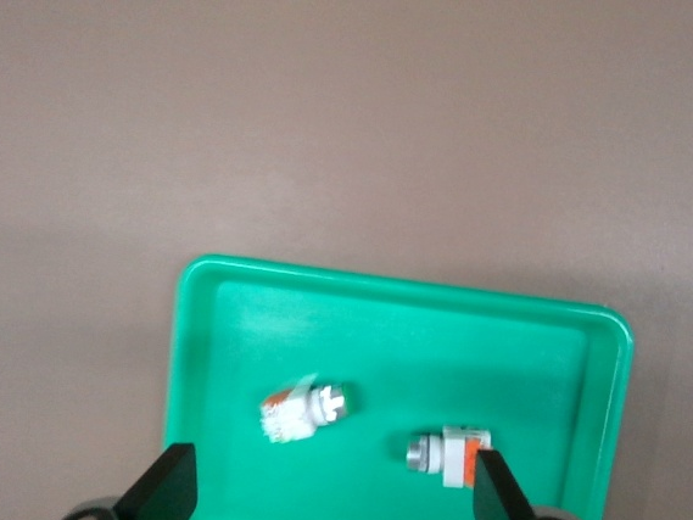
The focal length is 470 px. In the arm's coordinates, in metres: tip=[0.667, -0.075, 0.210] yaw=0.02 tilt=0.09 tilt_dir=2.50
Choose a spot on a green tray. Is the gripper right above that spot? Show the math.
Green tray: at (397, 286)
Where the gripper would land: (371, 368)
Error right in the picture ≈ 0.021 m
Error up in the picture ≈ 0.064 m
Picture right, in the arm's axes = (cos(yaw), sin(yaw)) = (cos(0.02), sin(0.02)) = (1.000, 0.020)
Picture up, in the arm's axes = (-sin(yaw), cos(yaw)) = (-0.020, 1.000)
Move = error right · picture right + error up · picture up = 0.021 · (1.000, 0.020) + 0.064 · (-0.020, 1.000) = (0.020, 0.064) m
New position = tip + move = (0.667, -0.075) + (0.020, 0.064) = (0.687, -0.011) m
Length of the move = √(0.020² + 0.064²) = 0.067 m
Lined up (within 0.02 m)? 0.067 ≥ 0.02, so no
